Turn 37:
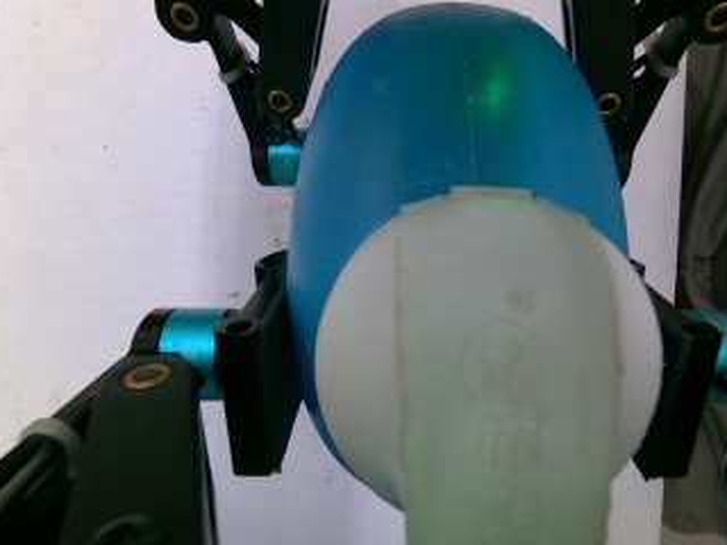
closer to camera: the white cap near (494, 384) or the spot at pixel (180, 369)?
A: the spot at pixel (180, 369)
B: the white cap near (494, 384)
B
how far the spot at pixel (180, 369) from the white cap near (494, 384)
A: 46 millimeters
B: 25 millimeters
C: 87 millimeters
A
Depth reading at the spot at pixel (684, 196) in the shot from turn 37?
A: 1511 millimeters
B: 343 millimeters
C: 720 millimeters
B
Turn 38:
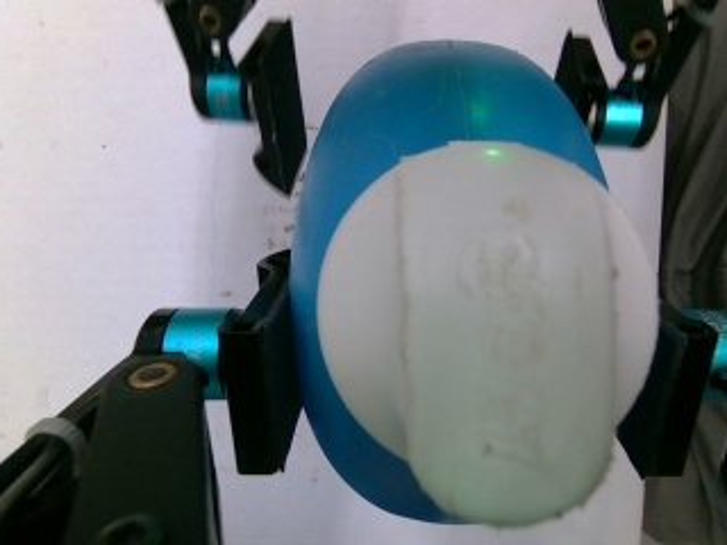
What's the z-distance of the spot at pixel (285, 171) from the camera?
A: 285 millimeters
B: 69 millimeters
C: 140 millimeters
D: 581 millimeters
C
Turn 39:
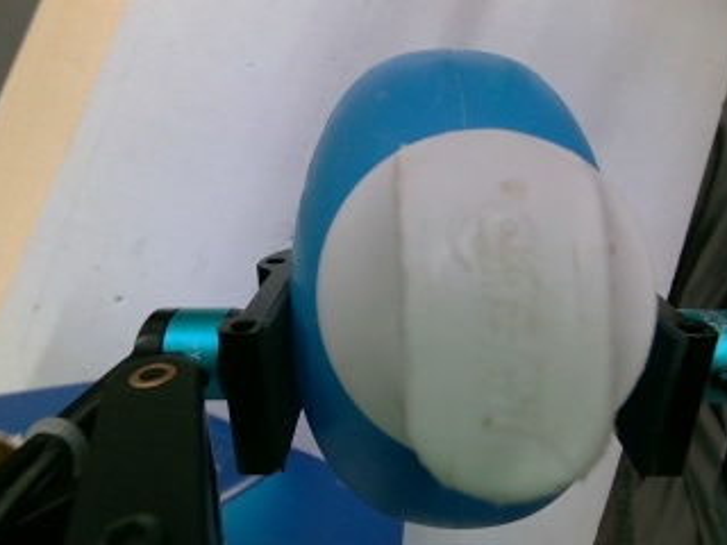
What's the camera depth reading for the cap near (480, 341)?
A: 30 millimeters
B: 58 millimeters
B
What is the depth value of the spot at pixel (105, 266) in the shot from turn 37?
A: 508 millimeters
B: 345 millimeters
B
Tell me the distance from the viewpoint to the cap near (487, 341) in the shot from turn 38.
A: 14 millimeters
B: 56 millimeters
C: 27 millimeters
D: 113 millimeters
B
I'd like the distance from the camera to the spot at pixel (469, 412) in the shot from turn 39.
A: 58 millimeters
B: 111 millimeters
A
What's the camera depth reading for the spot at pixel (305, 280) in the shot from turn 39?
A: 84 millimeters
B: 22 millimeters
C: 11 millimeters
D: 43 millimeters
A
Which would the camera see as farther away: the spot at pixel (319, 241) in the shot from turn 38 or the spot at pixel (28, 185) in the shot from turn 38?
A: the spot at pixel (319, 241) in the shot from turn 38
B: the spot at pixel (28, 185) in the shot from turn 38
B
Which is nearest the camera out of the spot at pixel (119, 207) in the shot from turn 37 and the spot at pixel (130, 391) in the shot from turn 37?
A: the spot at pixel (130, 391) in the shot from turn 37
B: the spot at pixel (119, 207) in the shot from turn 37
A
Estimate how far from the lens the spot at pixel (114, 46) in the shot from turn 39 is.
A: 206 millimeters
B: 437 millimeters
B
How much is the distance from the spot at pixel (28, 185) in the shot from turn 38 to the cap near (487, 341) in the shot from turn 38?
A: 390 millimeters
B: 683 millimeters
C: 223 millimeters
A
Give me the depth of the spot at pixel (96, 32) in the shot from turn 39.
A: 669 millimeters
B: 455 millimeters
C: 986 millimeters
B
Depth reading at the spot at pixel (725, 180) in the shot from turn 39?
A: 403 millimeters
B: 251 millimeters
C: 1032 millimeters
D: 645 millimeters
A
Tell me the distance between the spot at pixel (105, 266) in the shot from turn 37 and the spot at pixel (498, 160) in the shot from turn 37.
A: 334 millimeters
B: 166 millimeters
A
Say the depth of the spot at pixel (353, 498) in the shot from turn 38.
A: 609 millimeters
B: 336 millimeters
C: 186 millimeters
B
